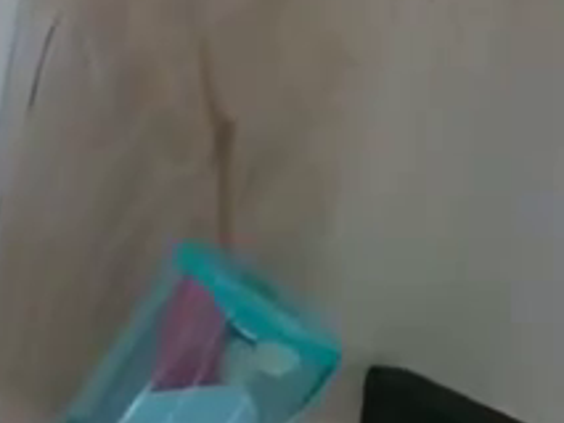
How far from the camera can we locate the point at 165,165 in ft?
0.30

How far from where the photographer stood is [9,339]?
3.70 inches

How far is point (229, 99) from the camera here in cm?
9.2

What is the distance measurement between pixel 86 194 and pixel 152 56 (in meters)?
0.02

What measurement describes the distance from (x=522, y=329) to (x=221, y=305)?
3.2 centimetres

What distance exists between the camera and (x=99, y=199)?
0.303ft

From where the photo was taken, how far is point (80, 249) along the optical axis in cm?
9.3

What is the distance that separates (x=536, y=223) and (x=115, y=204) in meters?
0.04

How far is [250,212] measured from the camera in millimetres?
94

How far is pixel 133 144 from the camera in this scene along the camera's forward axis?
0.302ft

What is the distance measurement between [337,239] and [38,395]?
0.04 meters

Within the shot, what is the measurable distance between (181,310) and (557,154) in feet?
0.14

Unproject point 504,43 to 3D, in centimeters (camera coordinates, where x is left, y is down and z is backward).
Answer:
(-2.2, -1.7, -9.4)

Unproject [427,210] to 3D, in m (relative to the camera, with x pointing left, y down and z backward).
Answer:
(-0.015, 0.000, -0.095)

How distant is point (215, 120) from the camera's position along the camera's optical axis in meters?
0.09

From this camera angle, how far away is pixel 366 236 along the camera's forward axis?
0.10 m

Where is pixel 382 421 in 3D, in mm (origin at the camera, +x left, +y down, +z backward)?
(-11, 24, -99)
